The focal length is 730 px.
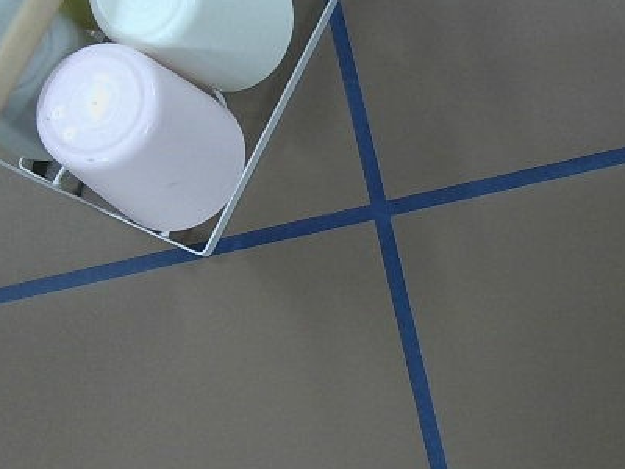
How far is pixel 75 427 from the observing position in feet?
1.48

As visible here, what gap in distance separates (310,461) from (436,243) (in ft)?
0.49

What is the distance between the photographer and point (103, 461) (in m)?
0.45

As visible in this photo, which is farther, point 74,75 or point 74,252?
point 74,252

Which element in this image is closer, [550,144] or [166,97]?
[166,97]

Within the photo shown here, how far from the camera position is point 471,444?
42.4 cm

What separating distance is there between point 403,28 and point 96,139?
23.6cm

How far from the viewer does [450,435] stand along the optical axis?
0.43 metres

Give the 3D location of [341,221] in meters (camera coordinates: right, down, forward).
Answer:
(0.018, -0.008, 0.449)

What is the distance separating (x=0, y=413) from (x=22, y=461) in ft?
0.11

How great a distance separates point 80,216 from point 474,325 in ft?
0.83

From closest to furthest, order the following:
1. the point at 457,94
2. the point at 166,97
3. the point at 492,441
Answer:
1. the point at 166,97
2. the point at 492,441
3. the point at 457,94

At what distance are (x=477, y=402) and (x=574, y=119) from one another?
183 millimetres

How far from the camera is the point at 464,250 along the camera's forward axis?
0.44 meters

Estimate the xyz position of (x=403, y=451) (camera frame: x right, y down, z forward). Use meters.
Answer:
(0.054, 0.127, 0.428)

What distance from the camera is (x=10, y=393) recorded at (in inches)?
18.07

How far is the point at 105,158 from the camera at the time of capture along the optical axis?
0.30 metres

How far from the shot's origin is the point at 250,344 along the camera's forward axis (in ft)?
1.46

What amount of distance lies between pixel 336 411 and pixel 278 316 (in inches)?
2.61

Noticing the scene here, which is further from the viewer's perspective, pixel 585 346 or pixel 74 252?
pixel 74 252

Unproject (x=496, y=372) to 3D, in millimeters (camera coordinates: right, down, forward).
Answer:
(109, 82, 427)

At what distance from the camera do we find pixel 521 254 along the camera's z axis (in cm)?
43.4

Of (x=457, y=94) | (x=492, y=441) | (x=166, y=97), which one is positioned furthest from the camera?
(x=457, y=94)
